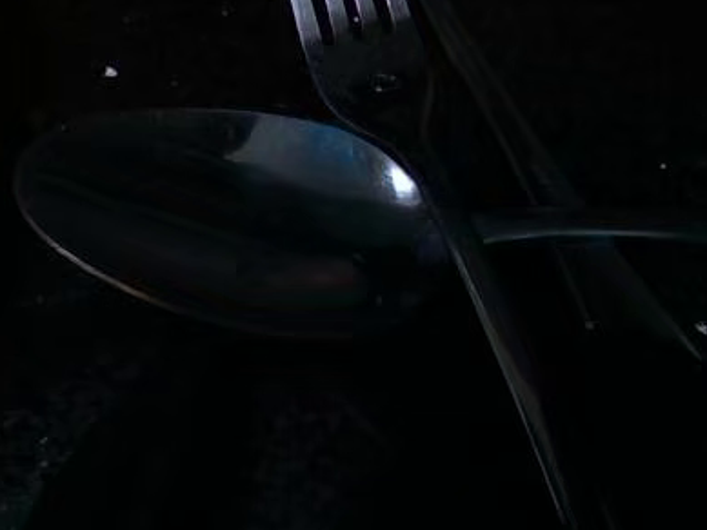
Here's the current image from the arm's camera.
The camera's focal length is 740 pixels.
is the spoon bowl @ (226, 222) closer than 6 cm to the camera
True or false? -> false
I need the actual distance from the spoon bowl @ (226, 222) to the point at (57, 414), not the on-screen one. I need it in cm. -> 3.8
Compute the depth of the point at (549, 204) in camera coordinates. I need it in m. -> 0.121
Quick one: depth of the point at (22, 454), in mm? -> 108
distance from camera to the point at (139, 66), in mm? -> 139
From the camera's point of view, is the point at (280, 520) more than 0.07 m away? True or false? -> true
